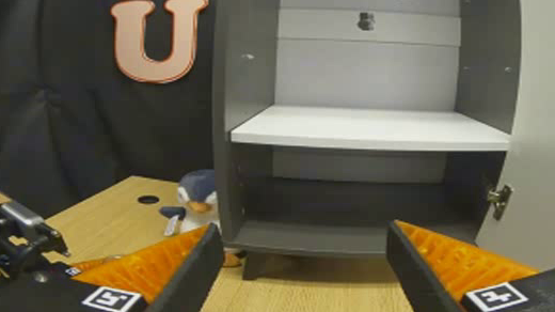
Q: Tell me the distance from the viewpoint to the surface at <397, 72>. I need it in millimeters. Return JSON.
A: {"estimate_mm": 652}
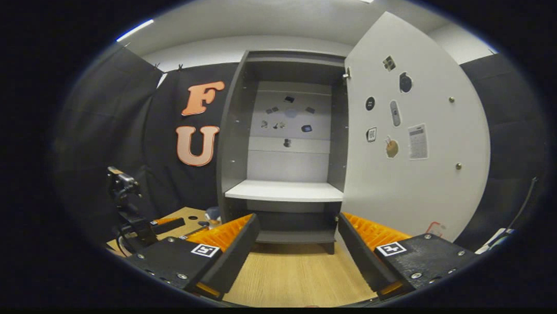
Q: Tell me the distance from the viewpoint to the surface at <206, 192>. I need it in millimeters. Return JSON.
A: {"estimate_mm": 1014}
